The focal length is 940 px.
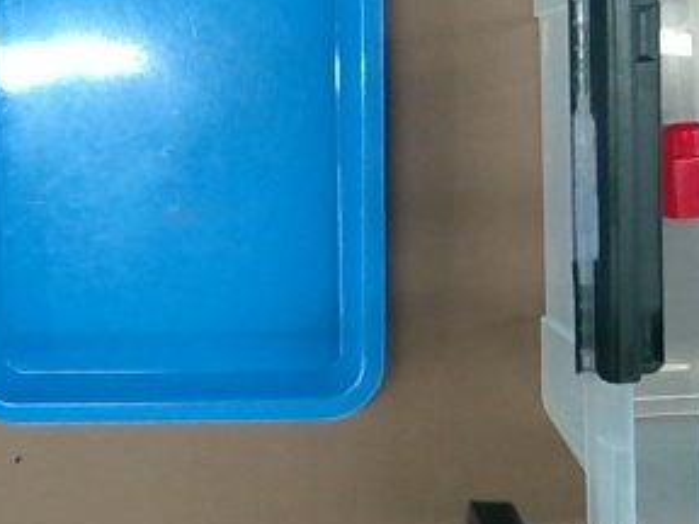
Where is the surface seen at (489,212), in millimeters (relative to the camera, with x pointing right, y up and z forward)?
(87, 33, 614)

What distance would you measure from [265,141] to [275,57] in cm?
5.3

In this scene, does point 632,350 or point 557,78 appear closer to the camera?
point 632,350

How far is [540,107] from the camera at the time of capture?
60.8 cm

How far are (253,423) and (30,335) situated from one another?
0.15m

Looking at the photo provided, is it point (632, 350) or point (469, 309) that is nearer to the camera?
point (632, 350)

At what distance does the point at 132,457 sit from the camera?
61.1cm

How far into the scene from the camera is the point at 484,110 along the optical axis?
1.979ft

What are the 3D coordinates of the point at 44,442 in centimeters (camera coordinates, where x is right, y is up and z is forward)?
(-19.9, -11.8, 60.3)

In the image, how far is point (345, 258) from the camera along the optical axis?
600 mm

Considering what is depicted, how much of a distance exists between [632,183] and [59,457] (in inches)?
15.44

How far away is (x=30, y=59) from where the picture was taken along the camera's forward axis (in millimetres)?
562

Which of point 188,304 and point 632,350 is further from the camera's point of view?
point 188,304

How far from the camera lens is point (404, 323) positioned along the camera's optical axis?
61.9 cm

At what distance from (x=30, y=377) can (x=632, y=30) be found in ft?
1.34

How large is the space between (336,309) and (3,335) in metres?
0.21

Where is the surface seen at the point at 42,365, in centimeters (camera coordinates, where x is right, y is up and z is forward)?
(-19.9, -6.7, 59.7)

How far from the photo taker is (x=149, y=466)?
24.16 inches

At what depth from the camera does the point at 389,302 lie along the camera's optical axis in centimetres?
61.5

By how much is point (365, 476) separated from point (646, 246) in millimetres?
266

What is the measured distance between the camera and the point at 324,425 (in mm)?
623

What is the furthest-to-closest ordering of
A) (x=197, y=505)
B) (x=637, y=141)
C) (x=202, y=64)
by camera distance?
1. (x=197, y=505)
2. (x=202, y=64)
3. (x=637, y=141)

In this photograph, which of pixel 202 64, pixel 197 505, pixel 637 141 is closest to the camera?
pixel 637 141
